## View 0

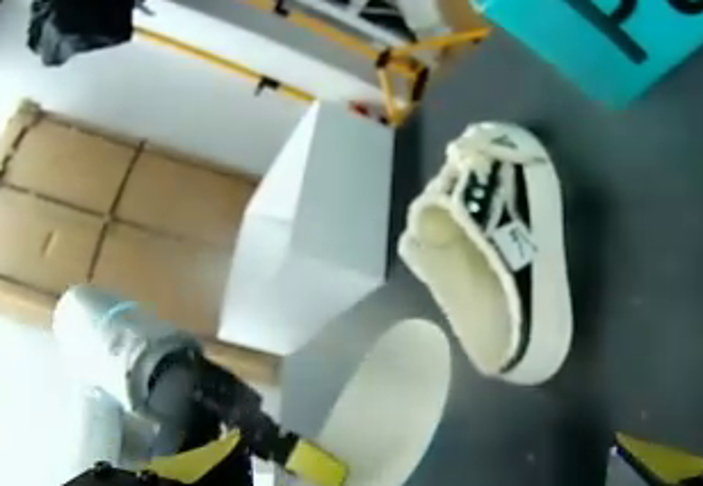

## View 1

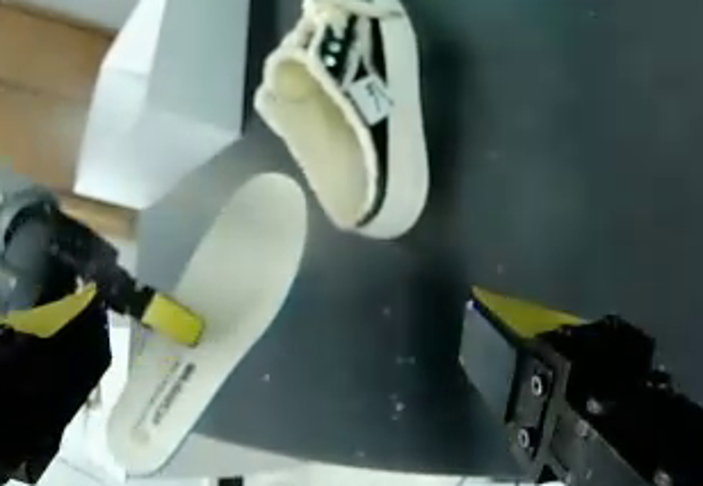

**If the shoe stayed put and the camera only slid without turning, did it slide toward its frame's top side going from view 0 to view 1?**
no

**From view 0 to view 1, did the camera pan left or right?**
right

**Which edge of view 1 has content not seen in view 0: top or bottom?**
bottom

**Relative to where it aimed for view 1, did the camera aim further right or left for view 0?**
left

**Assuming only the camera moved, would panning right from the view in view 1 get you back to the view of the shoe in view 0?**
no

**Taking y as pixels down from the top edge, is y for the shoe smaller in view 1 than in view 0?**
yes

